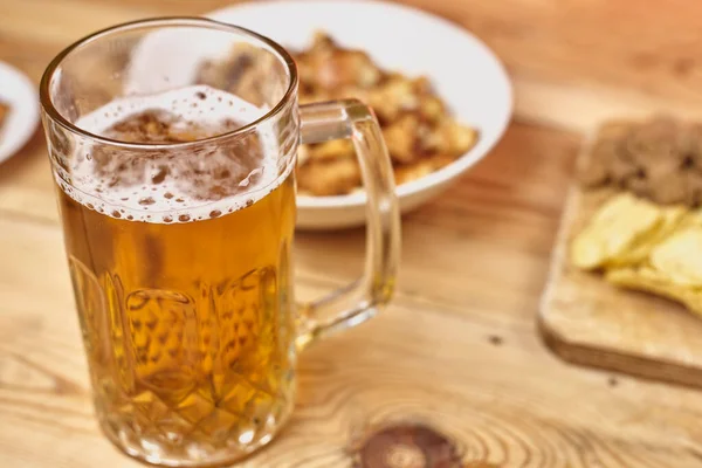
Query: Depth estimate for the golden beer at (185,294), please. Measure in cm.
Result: About 51.1 cm
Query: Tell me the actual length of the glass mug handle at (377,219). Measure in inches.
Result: About 3.3 in
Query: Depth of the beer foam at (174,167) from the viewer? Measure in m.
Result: About 0.491 m
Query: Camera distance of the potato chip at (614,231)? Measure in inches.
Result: About 24.9 in
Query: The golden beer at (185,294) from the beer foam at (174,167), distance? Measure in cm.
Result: About 4.7 cm
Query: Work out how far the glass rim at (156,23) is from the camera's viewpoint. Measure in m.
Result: About 0.535 m
